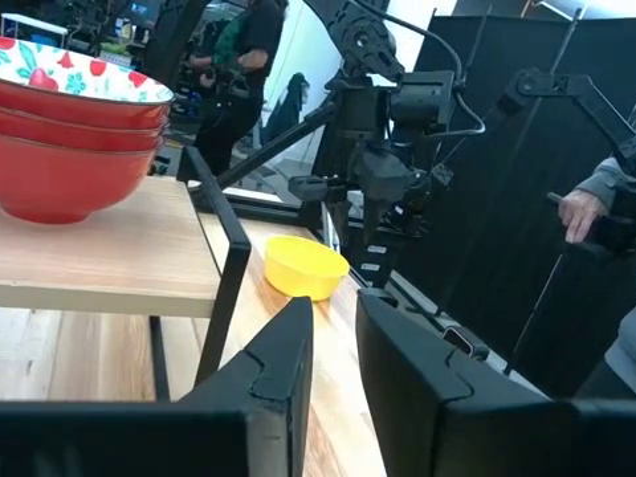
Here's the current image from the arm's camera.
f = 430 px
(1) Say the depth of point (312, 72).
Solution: 3.53 meters.
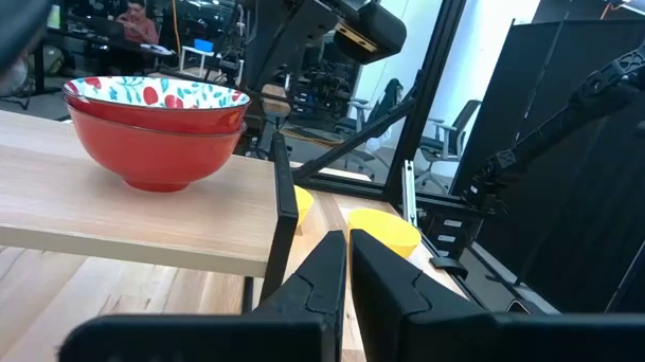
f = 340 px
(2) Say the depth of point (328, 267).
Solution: 0.08 meters.
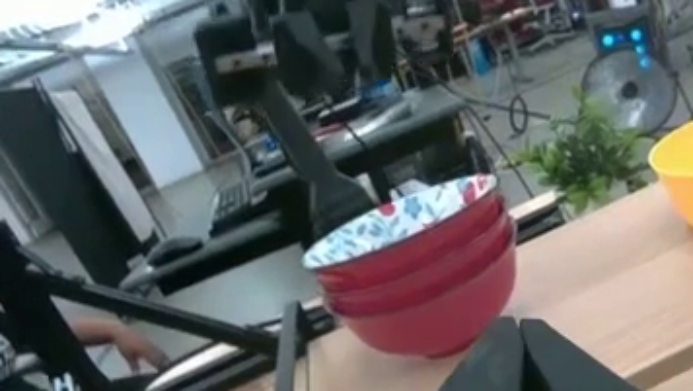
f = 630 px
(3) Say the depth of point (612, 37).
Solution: 3.41 meters.
